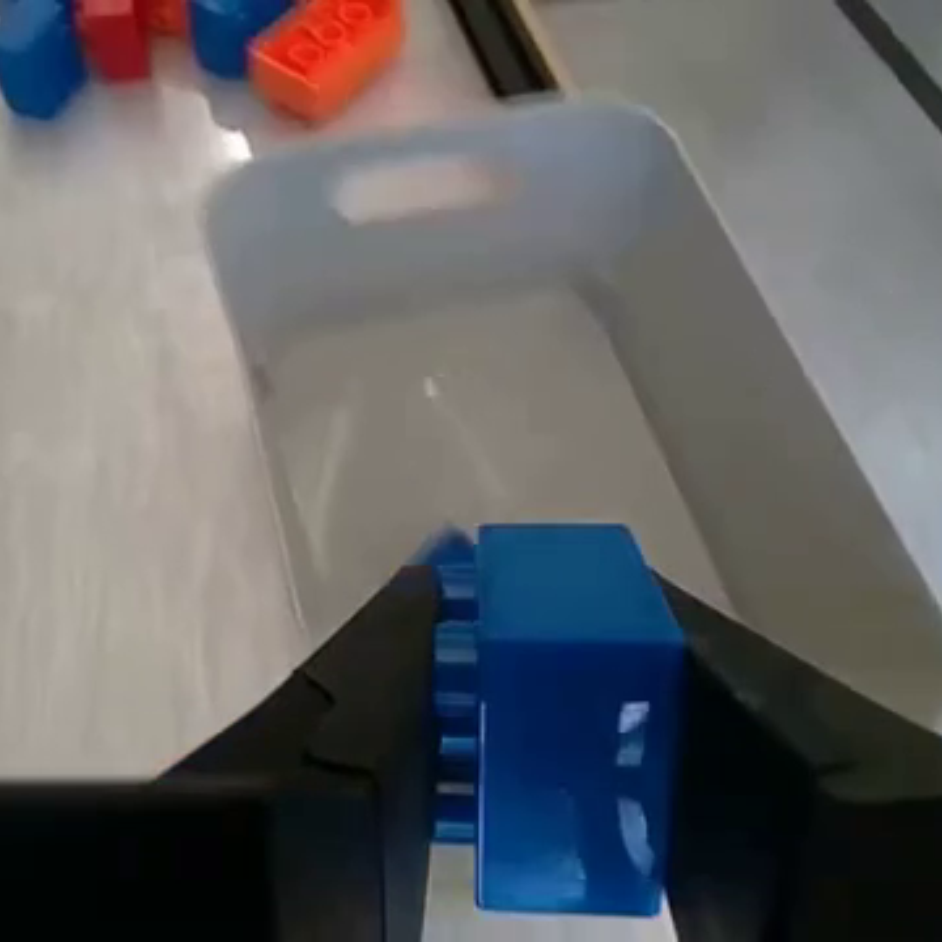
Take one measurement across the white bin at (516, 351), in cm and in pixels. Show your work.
Real span ≈ 15.9 cm
Edges: (282, 516), (810, 384)
Span in the image = √((810 − 282)² + (516 − 384)²) = 544 px
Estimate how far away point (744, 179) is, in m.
1.468
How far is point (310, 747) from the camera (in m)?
0.063
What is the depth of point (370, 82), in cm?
36.5
